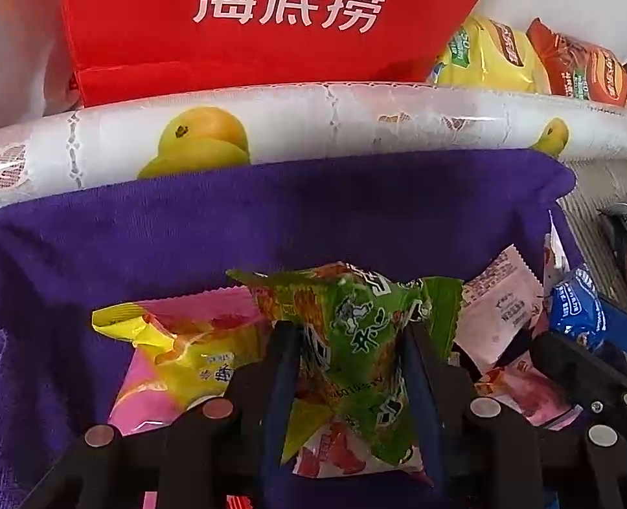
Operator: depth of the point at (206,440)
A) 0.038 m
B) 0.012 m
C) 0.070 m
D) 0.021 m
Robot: C)
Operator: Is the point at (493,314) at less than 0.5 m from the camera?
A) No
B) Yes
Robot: B)
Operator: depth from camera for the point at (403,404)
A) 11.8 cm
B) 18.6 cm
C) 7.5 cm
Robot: A)
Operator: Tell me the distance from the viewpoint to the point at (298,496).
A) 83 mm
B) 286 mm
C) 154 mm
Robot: C)
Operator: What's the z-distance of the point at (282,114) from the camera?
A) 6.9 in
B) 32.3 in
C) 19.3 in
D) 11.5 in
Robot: A)
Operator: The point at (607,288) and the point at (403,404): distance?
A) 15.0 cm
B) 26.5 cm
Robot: B)
